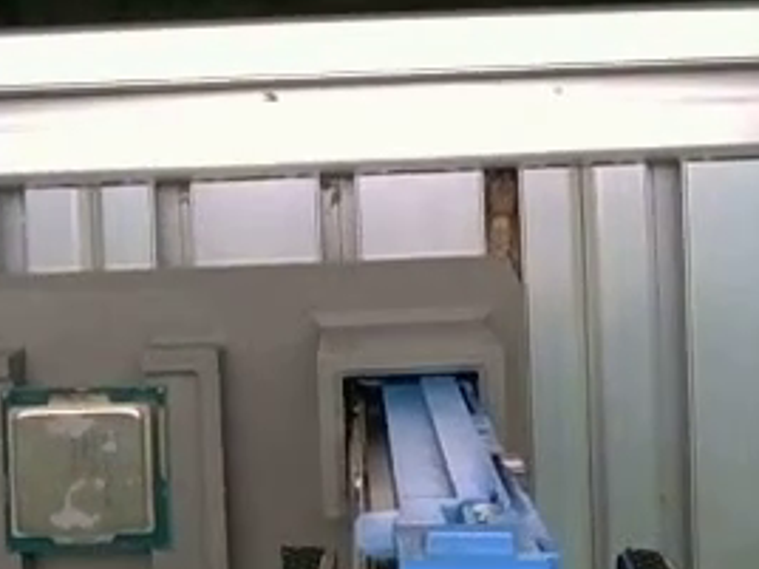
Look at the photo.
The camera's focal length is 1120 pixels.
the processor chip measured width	3.5 centimeters.
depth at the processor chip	25.0 centimeters.
